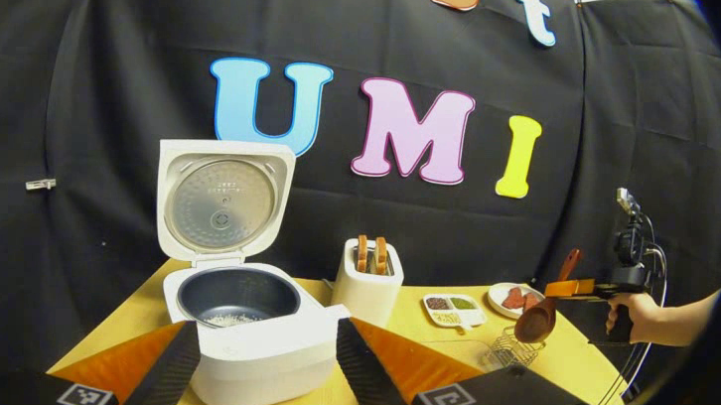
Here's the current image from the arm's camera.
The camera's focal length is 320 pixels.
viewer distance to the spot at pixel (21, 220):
50 centimetres.
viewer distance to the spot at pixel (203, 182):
46 centimetres.
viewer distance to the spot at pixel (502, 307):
78 centimetres.
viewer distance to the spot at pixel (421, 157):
92 centimetres.
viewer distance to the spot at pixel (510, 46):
89 centimetres.
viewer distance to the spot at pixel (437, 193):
95 centimetres.
